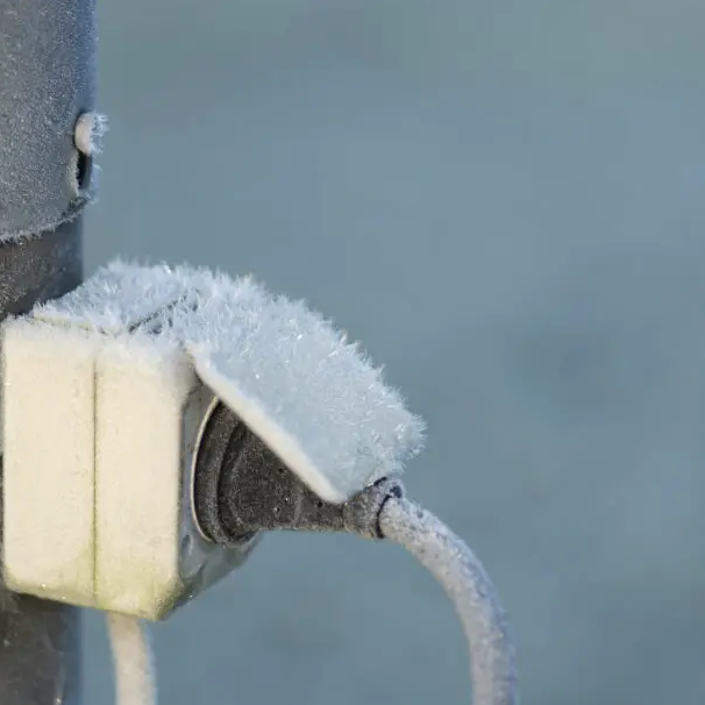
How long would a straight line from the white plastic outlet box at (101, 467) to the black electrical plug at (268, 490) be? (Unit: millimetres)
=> 44 millimetres.
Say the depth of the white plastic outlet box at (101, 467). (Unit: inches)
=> 23.0 inches.
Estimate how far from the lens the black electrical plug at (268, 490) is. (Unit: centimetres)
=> 59.7 centimetres.
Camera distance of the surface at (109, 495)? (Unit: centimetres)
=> 58.6 centimetres.
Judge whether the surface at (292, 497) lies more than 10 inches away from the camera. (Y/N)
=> Y.
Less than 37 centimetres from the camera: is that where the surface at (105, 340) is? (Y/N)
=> N.
